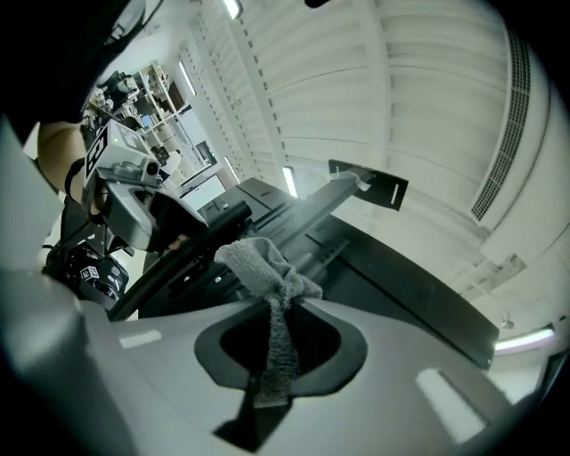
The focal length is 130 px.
**Which one is closer up, point [402, 237] or the grey cloth at pixel [266, 264]? Format: JSON**
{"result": "grey cloth at pixel [266, 264]"}

**Where along the depth axis is point [240, 223], counting from the camera in inches? Format: JSON**
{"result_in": 11.6}

**Checking: how far is point [253, 130] from my camera right now in inches? Format: JSON**
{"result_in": 100.6}

**Between point [246, 189] and the grey cloth at pixel [266, 264], how far is it in inches? Format: JSON**
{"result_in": 24.4}

**Estimate the distance from the camera to point [405, 285]. Measure in inches. Format: JSON**
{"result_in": 8.2}

